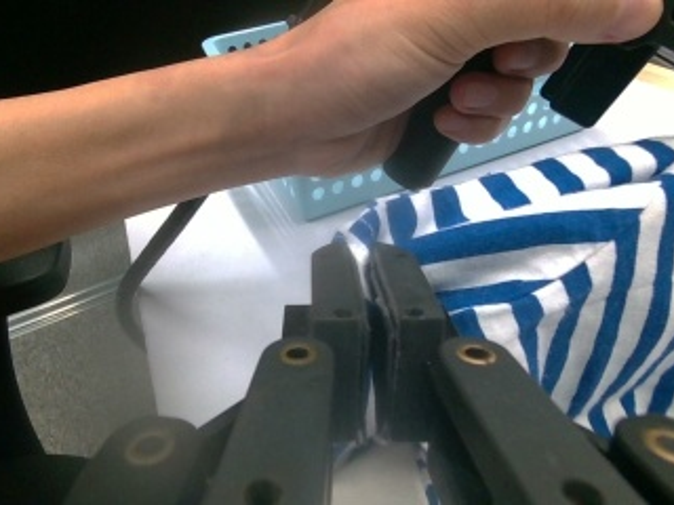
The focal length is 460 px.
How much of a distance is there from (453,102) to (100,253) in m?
1.437

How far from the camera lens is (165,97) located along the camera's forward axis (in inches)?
6.14

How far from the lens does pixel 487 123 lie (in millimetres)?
174

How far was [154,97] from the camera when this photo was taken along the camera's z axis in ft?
0.513

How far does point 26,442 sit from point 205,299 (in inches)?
8.47

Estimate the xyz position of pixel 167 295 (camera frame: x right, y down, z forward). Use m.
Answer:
(-0.108, 0.028, 0.287)

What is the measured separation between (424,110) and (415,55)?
0.143 ft

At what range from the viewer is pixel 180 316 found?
0.272 metres

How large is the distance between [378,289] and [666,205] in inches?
4.20

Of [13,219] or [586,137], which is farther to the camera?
[586,137]

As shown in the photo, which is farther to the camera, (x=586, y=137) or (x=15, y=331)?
(x=15, y=331)

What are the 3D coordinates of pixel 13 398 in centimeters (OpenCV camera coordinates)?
(-23.9, 10.9, 32.6)

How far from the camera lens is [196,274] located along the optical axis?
29.9 centimetres

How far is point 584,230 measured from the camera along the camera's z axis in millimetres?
134

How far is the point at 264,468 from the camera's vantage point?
48 mm

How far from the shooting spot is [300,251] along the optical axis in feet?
1.011

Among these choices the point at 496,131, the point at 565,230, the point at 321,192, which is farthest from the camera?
the point at 321,192
